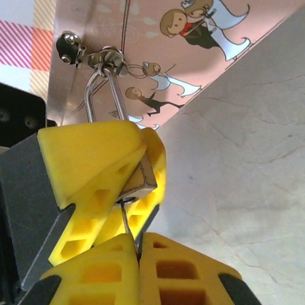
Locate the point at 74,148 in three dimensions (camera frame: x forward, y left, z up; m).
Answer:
(0.089, 0.028, 0.001)

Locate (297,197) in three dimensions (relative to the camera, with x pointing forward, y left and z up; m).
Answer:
(0.137, -0.076, -0.024)

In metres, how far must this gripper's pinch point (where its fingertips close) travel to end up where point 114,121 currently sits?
0.049

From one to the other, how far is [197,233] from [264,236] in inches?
2.72

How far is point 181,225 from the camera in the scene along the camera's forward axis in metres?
0.237

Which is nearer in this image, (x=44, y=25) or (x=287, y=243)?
(x=287, y=243)

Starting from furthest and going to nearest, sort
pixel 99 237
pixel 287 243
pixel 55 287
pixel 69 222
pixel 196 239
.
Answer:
pixel 196 239
pixel 287 243
pixel 99 237
pixel 69 222
pixel 55 287

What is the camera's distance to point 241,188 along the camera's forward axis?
172mm

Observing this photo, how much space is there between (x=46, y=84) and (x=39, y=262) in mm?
561

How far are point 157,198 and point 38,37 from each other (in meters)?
0.560

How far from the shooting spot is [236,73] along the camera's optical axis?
0.183 m

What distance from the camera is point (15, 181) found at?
0.317 feet

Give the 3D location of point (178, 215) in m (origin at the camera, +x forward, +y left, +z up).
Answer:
(0.242, -0.024, -0.060)

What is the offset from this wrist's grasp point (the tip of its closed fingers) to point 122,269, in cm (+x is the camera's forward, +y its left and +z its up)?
(-2.6, 0.3, 0.4)

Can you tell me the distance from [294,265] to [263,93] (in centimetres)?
10.0

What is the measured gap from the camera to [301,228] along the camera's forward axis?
0.133m

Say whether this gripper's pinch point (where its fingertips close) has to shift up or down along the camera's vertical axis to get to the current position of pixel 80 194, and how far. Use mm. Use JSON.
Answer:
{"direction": "up", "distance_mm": 22}

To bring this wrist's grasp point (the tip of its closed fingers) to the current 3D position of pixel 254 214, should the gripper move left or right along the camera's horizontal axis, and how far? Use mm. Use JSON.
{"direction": "right", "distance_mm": 69}

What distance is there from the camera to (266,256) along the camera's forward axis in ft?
0.496

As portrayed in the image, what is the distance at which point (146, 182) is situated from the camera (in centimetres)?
9.4

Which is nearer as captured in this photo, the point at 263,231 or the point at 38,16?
the point at 263,231

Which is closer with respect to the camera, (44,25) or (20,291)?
(20,291)

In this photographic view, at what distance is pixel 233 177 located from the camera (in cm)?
18.0

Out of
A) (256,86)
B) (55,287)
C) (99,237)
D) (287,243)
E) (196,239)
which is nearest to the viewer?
(55,287)

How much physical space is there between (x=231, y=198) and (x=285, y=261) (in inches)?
1.99

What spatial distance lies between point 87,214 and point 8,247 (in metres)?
0.048

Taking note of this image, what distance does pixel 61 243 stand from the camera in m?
0.087
